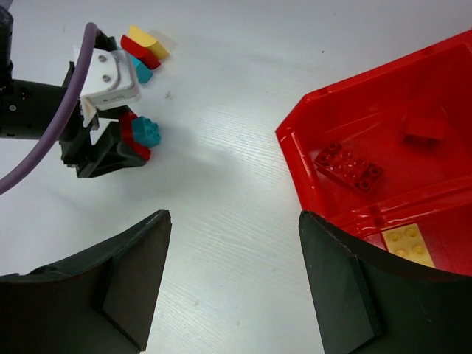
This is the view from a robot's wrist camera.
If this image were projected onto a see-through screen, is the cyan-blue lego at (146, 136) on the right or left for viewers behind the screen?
right
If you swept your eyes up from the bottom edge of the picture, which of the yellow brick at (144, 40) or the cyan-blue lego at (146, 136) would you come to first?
the cyan-blue lego
